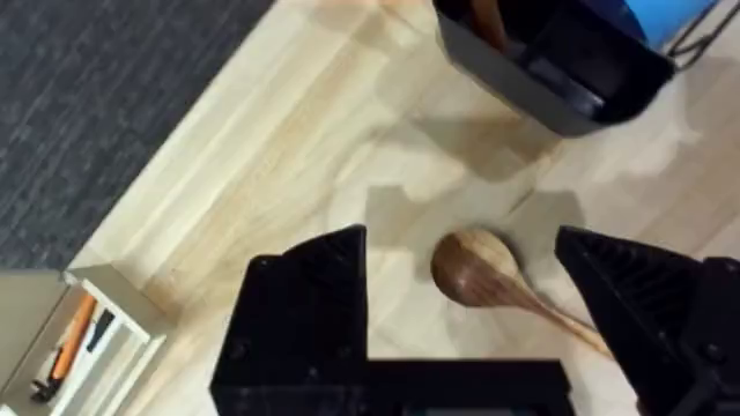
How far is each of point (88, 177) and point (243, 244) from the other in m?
1.285

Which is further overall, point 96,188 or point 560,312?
point 96,188

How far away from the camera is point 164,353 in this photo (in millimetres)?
460

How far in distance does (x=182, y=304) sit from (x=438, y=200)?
295 millimetres

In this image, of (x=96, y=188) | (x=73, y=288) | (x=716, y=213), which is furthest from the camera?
(x=96, y=188)

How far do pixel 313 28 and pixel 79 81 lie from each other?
1387 mm

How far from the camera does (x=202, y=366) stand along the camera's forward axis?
45.1 cm

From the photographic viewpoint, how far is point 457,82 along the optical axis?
1.303ft

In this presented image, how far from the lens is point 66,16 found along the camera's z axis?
1.444 meters

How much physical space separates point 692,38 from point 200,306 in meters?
0.525

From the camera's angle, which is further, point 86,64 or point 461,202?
point 86,64

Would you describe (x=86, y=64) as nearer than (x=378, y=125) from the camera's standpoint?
No

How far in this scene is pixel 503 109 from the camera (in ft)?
1.274

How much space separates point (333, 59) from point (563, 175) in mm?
245

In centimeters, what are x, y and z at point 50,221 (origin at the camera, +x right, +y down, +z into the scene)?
(-109.0, 3.1, 145.2)

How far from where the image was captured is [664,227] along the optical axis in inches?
14.20

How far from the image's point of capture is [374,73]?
1.357 feet

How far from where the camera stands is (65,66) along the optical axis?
4.729 feet

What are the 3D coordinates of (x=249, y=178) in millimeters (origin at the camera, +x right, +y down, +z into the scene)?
(-123, -35, 440)

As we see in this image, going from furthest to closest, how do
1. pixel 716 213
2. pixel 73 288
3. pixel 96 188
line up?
pixel 96 188
pixel 73 288
pixel 716 213

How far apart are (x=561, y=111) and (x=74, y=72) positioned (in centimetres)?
166.3

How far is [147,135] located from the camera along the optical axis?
1.396 m

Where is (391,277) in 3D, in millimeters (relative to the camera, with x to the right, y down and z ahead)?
(24, 64, 409)
